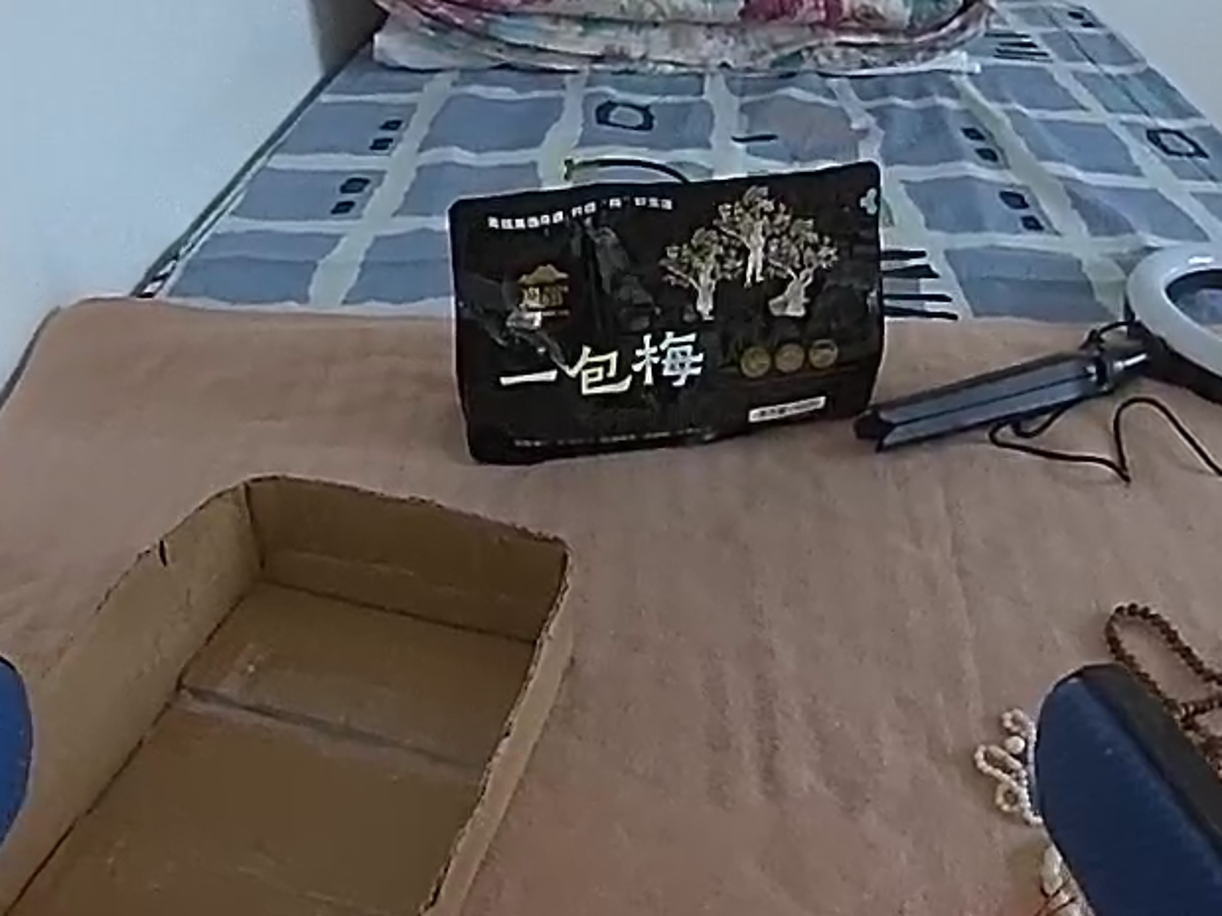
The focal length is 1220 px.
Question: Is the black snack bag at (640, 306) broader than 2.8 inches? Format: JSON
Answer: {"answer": true}

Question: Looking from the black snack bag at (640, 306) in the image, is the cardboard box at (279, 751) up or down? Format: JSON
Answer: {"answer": "down"}

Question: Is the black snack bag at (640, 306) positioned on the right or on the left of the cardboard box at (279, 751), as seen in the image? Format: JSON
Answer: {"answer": "right"}

